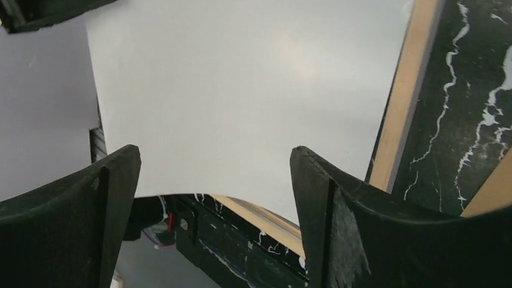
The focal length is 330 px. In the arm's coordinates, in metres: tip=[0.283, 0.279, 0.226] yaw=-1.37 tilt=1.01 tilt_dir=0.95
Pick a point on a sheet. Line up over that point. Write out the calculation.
Sheet: pixel (246, 44)
Going straight down, the gripper lands at: (389, 101)
Gap right in the image: about -0.126 m
Gap up in the image: about 0.050 m
Image right, in the arm's axes = (cos(yaw), sin(yaw)) = (cos(-1.37), sin(-1.37)) = (0.199, -0.980)
Image up, in the arm's axes = (-sin(yaw), cos(yaw)) = (0.980, 0.199)
Move = gap right * image right + gap up * image up = -0.126 * (0.199, -0.980) + 0.050 * (0.980, 0.199) = (0.024, 0.133) m
Target = tip + move = (0.283, 0.279) + (0.024, 0.133) = (0.307, 0.412) m
Length of the move = sqrt(0.024^2 + 0.133^2) = 0.135 m
Lined up before the move (within 0.02 m)? 0.135 >= 0.02, so no
